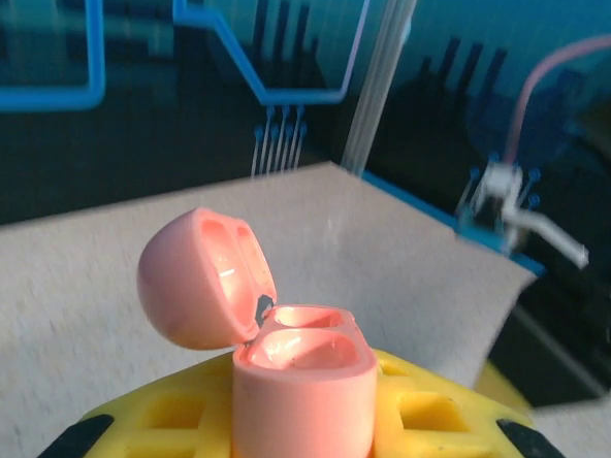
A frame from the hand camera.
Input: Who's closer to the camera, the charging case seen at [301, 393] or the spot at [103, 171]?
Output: the charging case seen at [301, 393]
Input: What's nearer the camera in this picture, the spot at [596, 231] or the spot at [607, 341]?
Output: the spot at [607, 341]
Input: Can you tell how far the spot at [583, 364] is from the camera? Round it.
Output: 8 in
